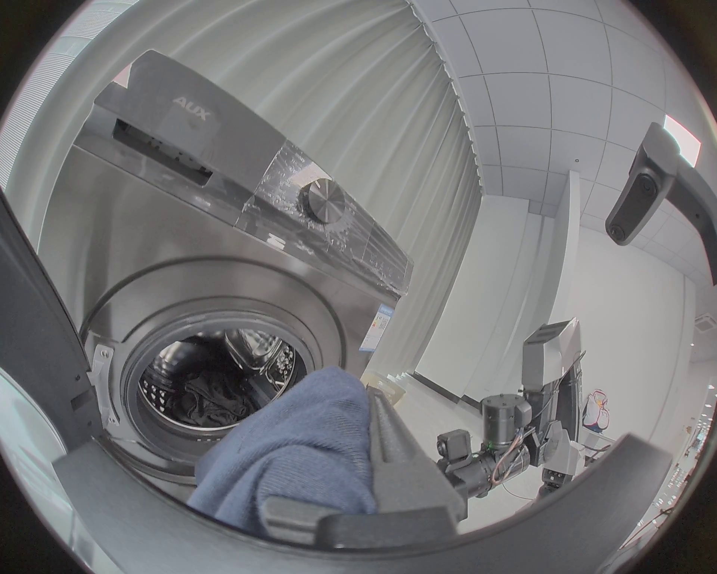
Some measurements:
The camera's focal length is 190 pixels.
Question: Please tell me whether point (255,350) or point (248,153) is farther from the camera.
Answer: Point (255,350).

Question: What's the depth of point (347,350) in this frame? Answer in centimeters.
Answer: About 38.1 cm.

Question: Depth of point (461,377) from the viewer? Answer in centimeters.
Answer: About 213.2 cm.

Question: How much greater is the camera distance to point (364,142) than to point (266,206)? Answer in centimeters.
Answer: About 65.4 cm.

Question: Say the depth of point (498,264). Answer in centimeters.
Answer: About 226.9 cm.

